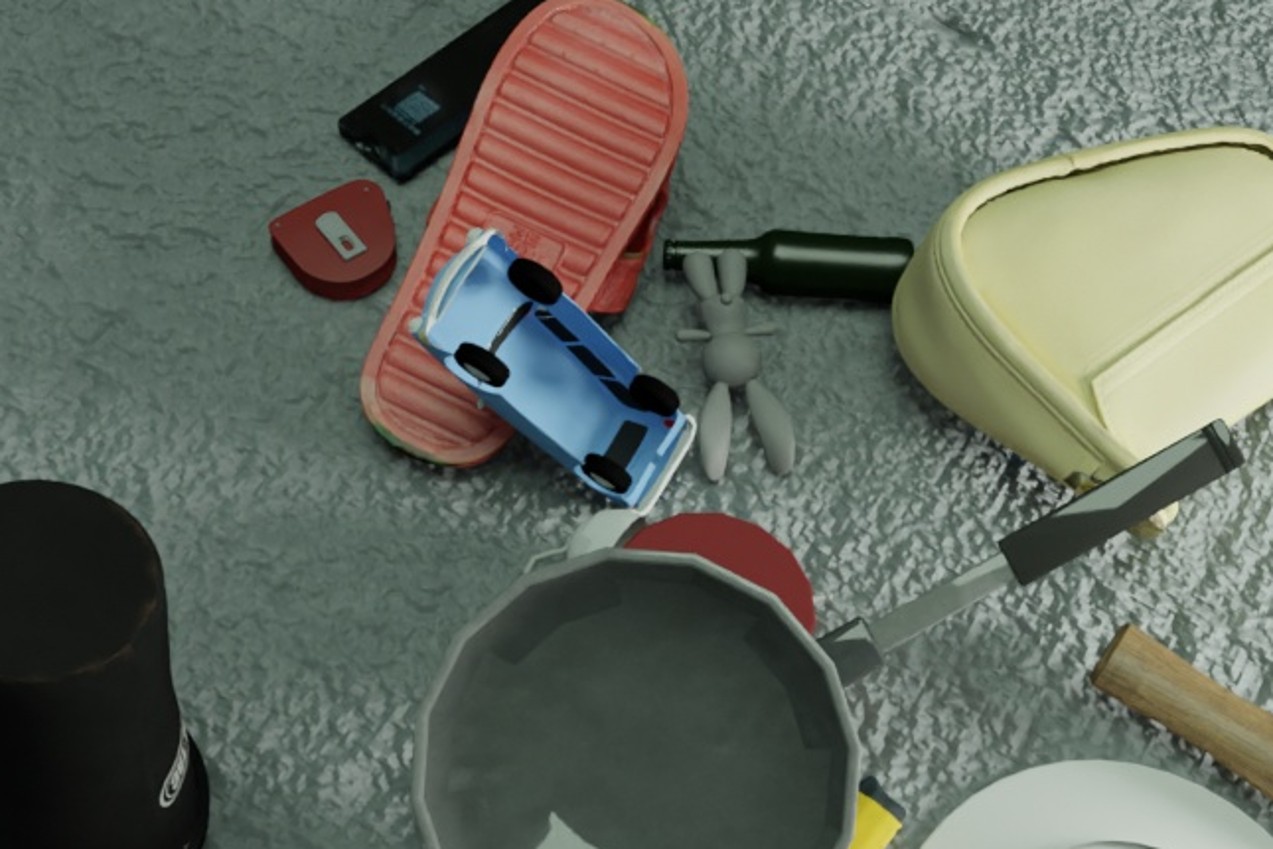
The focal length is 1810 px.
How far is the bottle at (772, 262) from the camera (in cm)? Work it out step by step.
Opposite edges: (662, 256), (903, 272)
Physical size ≈ 12.0 cm
Size in the image = √((903 − 662)² + (272 − 256)²) = 242 px
Depth = focal length × physical size / size in the image = 1810 × 12.0 / 242 = 89.8 cm
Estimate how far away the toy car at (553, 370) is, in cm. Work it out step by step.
Opposite edges: (437, 275), (679, 465)
Physical size ≈ 13.4 cm
Size in the image = √((679 − 437)² + (465 − 275)²) = 308 px
Depth = focal length × physical size / size in the image = 1810 × 13.4 / 308 = 78.7 cm
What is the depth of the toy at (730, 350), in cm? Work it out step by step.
Opposite edges: (736, 247), (773, 472)
Physical size ≈ 10.8 cm
Size in the image = √((773 − 736)² + (472 − 247)²) = 228 px
Depth = focal length × physical size / size in the image = 1810 × 10.8 / 228 = 85.7 cm
